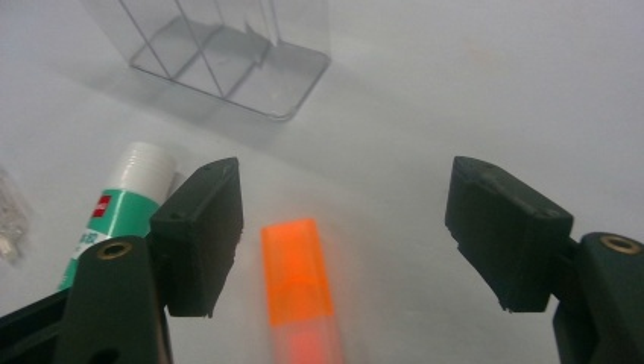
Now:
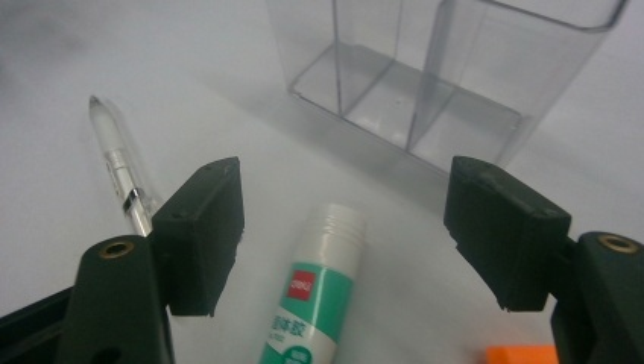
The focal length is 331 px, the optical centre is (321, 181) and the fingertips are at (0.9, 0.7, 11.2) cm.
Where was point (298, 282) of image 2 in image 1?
[99, 205]
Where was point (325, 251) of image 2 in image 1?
[126, 177]
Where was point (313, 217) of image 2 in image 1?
[122, 155]
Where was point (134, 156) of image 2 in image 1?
out of view
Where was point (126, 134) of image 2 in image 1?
out of view
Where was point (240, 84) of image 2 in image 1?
[87, 66]
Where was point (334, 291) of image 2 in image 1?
[133, 208]
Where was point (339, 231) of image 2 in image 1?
[141, 162]
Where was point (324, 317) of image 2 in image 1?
[120, 228]
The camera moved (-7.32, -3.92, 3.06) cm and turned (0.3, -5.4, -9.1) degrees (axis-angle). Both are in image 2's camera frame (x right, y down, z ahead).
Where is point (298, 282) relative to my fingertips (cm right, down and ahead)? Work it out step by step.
Same point in image 1: (99, 205)
Lens distortion: small
Without the rotation = (99, 205) rotated by (-0.3, 5.4, 9.1) degrees = (140, 174)
Parallax in x = 140 - 298 = -158 px
Pixels from centre = 140 - 321 = -181 px
Depth = (focal length * move right - pixels from centre * move ahead) / parallax = (331 * (-7.32) - (-181) * 3.06) / (-158) = (-2422.92 - (-553.86)) / (-158) = -1869.06 / (-158) = 11.8 cm
Right of the camera = (x - centre x) * depth / focal length = (298 - 321) * 11.8 / 331 = -0.8 cm
Down from the camera = (y - centre y) * depth / focal length = (282 - 181) * 11.8 / 331 = 3.6 cm
Offset = (right, down, depth) - fingertips = (-0.8, 3.6, 11.8) - (0.9, 0.7, 11.2) = (-1.7, 2.9, 0.6) cm
Between the fingers? no
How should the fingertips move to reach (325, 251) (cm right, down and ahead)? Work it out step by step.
Same point in image 1: (126, 177)
Lens distortion: small
Without the rotation = (126, 177) rotated by (-0.3, 5.4, 9.1) degrees = (169, 152)
Parallax in x = 169 - 325 = -156 px
Pixels from centre = 169 - 321 = -152 px
Depth = (focal length * move right - pixels from centre * move ahead) / parallax = (331 * (-7.32) - (-152) * 3.06) / (-156) = (-2422.92 - (-465.12)) / (-156) = -1957.8 / (-156) = 12.5 cm
Right of the camera = (x - centre x) * depth / focal length = (325 - 321) * 12.5 / 331 = 0.2 cm
Down from the camera = (y - centre y) * depth / focal length = (251 - 181) * 12.5 / 331 = 2.6 cm
Offset = (right, down, depth) - fingertips = (0.2, 2.6, 12.5) - (0.9, 0.7, 11.2) = (-0.7, 1.9, 1.3) cm
Between the fingers? no
